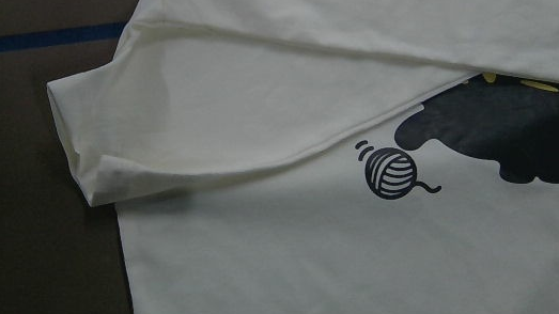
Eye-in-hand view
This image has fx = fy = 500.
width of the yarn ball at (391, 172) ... 3.0 cm
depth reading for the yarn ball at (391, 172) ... 29.9 cm
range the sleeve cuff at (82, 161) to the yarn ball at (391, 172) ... 18.2 cm
